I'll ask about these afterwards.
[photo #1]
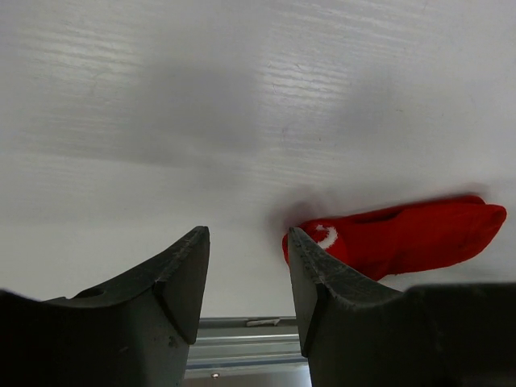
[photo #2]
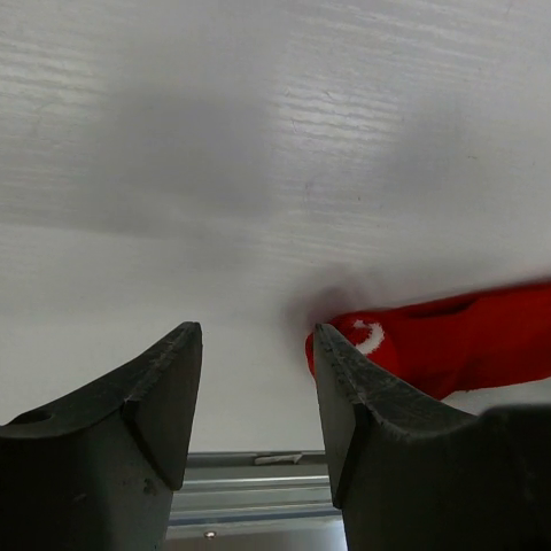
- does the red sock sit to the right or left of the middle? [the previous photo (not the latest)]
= right
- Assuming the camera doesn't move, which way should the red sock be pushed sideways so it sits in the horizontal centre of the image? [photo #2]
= left
